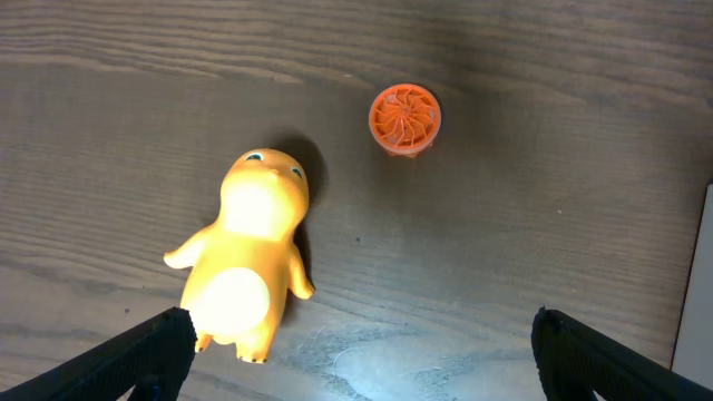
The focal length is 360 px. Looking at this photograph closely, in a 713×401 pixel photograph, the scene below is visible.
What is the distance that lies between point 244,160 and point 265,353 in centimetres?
12.5

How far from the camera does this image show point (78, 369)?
2.50 inches

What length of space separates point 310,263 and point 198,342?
0.305 ft

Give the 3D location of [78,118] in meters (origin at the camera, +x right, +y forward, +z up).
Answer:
(-0.258, 0.329, 0.076)

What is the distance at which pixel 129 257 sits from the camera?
0.995 feet

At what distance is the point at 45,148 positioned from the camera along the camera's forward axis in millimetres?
330

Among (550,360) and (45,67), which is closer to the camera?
(550,360)

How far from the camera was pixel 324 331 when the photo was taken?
0.272 m

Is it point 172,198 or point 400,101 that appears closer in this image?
point 400,101

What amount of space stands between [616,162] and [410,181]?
0.148 metres

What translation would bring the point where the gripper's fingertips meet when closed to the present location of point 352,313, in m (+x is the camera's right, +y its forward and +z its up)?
(-0.004, 0.176, -0.050)

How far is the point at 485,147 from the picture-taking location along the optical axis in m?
0.273

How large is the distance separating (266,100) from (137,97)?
0.124m

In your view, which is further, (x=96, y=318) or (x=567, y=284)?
(x=96, y=318)

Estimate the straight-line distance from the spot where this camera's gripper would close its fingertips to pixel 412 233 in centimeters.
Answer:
18.2

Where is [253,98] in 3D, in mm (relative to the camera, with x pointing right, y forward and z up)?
(-90, 306, 87)

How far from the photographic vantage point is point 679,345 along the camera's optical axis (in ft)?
0.780

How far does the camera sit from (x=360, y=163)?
0.935 ft

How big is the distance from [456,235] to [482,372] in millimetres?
98

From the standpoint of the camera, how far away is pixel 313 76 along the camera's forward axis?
0.300 metres

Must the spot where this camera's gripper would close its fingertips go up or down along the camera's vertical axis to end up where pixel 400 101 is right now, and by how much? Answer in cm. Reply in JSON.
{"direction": "up", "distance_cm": 10.6}

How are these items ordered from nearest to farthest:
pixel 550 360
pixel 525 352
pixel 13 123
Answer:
pixel 550 360
pixel 525 352
pixel 13 123

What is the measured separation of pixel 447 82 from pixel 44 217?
370 mm

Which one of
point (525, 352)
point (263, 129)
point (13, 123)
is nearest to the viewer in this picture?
point (525, 352)

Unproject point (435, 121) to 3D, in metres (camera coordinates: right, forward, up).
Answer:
(0.054, 0.258, 0.057)

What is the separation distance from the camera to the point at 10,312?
1.027 feet

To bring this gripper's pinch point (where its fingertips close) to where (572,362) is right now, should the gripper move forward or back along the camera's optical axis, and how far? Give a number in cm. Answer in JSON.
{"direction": "back", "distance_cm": 2.0}
